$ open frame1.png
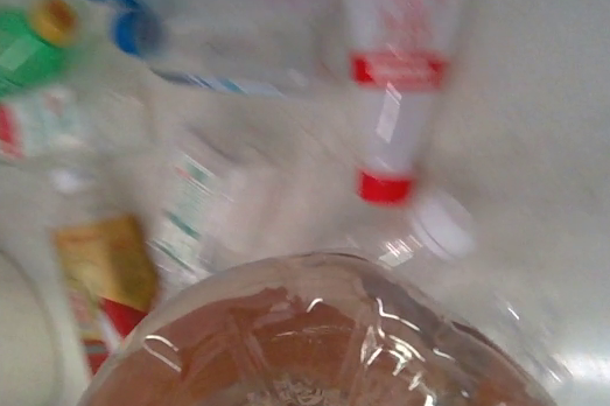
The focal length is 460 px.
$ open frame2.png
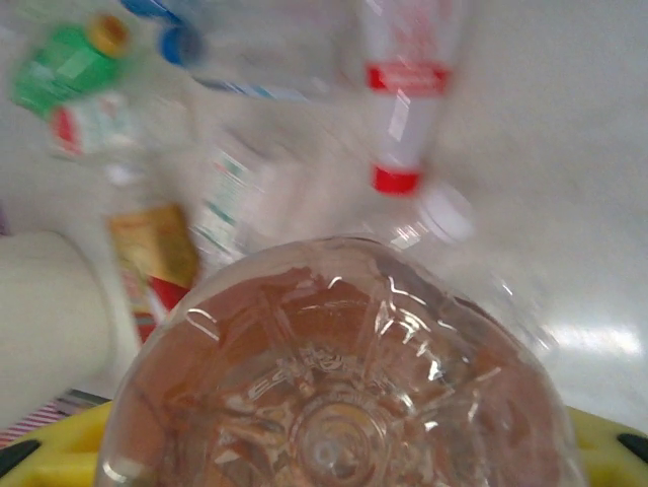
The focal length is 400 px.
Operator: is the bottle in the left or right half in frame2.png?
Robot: left
